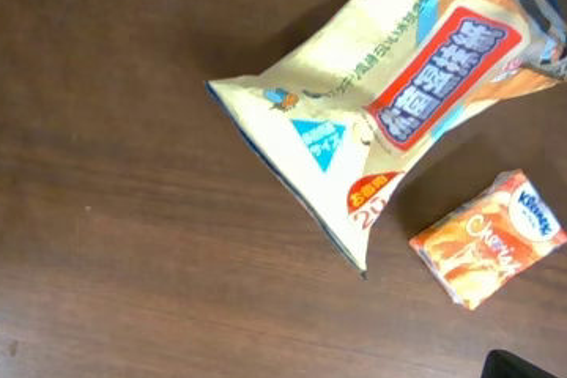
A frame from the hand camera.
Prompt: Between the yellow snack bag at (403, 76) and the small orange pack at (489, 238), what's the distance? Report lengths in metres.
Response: around 0.107 metres

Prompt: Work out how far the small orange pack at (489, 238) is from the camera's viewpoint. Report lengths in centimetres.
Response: around 29.8 centimetres

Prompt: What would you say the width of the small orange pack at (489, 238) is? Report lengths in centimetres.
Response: around 4.9 centimetres

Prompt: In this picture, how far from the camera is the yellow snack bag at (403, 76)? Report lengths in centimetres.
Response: around 28.9 centimetres

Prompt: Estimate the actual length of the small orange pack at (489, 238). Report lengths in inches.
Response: around 3.0 inches

